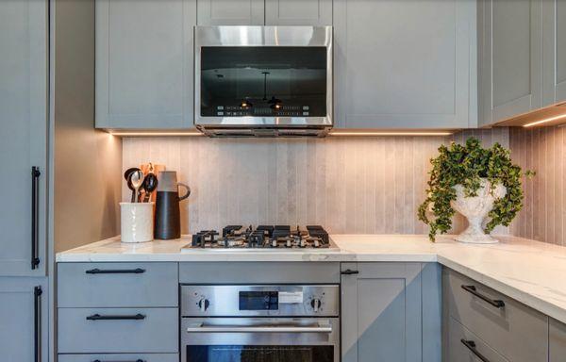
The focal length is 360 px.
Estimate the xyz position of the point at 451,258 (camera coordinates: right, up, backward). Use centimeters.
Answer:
(66, -31, -142)

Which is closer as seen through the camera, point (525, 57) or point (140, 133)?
point (525, 57)

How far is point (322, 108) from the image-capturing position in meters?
1.72

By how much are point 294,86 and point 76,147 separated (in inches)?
42.0

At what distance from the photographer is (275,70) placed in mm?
1739

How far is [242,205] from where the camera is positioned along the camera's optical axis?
82.7 inches

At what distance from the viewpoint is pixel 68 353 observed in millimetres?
1527

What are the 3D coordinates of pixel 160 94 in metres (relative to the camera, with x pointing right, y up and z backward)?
(-0.62, 0.44, -1.83)

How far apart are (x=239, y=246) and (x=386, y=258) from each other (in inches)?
25.1

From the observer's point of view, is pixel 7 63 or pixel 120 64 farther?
pixel 120 64

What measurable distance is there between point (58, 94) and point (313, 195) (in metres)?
1.35

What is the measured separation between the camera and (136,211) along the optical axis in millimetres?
1822

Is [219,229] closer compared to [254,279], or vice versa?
[254,279]

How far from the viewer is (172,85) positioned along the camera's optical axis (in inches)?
71.8

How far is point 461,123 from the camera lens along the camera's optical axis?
5.95 feet

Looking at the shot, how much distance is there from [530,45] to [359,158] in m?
0.95

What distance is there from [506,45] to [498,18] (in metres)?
0.16

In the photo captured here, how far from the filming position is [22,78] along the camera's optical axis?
152cm

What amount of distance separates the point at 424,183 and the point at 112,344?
1783 millimetres

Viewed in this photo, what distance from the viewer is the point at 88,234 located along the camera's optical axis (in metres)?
1.77

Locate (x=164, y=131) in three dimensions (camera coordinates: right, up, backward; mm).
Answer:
(-639, 267, -1942)
